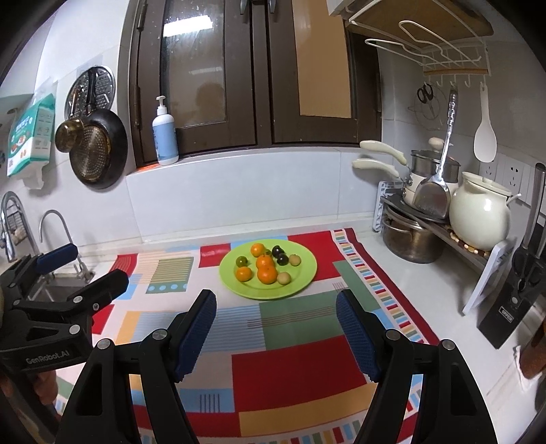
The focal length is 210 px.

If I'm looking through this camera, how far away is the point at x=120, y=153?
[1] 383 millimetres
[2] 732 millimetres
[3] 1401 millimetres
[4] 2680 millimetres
[1] 383 millimetres
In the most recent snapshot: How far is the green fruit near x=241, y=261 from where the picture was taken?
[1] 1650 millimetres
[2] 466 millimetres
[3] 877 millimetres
[2] 466 millimetres
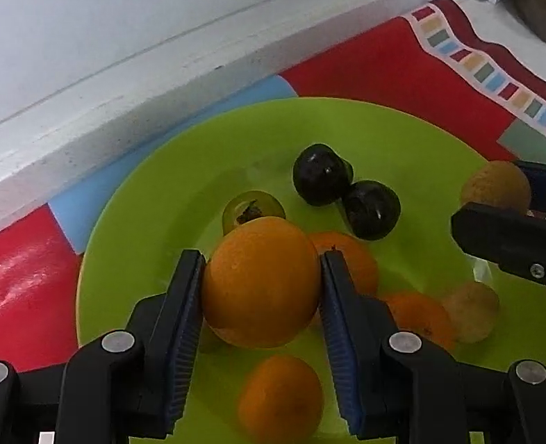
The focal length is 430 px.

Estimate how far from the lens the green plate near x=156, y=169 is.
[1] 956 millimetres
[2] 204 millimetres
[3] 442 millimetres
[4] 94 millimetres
[2] 204 millimetres
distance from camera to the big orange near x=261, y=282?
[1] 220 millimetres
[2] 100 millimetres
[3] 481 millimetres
[2] 100 millimetres
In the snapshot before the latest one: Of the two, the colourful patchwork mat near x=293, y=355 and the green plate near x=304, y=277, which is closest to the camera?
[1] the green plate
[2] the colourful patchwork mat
[2] the colourful patchwork mat
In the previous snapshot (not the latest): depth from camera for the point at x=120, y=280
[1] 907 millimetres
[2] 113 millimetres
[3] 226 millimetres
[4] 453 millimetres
[2] 113 millimetres
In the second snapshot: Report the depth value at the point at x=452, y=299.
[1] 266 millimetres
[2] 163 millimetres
[2] 163 millimetres
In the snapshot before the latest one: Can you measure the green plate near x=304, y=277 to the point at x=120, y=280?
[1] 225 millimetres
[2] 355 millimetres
[2] 355 millimetres
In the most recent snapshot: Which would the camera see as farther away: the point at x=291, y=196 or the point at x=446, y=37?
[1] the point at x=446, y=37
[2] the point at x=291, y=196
[1] the point at x=446, y=37
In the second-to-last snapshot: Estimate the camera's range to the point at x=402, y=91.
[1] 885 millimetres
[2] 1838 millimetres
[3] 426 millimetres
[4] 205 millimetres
[3] 426 millimetres
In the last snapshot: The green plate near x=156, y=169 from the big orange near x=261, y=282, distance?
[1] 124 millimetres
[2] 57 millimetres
[1] 124 millimetres
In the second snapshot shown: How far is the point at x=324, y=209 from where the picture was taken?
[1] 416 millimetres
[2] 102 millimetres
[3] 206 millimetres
[3] 206 millimetres
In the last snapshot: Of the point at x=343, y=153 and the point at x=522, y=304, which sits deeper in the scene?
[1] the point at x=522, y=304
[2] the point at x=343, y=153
[2] the point at x=343, y=153
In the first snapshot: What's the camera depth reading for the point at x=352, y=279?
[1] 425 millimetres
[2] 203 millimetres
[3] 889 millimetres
[1] 425 millimetres
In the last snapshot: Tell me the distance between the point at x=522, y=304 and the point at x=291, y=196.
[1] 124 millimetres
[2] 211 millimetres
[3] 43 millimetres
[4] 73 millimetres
[1] 124 millimetres
